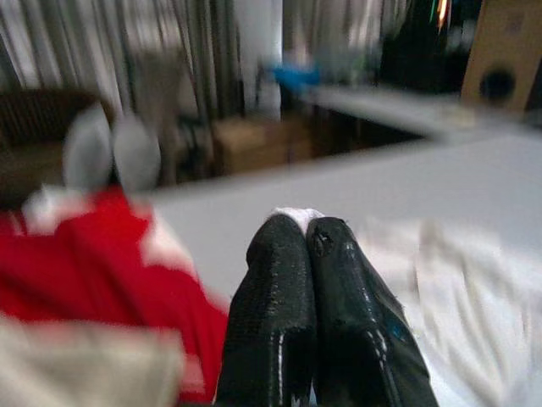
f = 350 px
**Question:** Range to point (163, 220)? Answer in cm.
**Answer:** About 50.5 cm.

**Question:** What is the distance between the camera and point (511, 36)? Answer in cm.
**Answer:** About 94.9 cm.

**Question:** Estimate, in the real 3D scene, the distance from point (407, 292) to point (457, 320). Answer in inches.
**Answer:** About 2.0 in.

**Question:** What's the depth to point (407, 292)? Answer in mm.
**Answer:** About 361 mm.

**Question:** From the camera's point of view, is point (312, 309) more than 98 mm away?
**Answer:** No.

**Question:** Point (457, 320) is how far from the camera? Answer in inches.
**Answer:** About 13.1 in.

